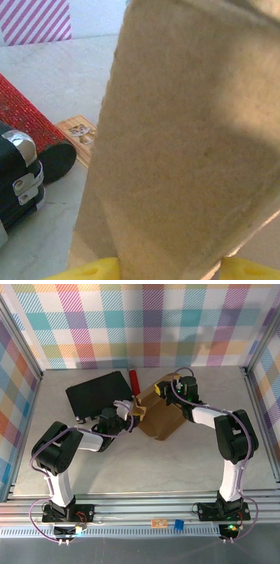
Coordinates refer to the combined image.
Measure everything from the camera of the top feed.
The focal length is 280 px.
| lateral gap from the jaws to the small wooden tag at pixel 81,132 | left: 7.5 cm |
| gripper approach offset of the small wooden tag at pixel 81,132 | 15.9 cm |
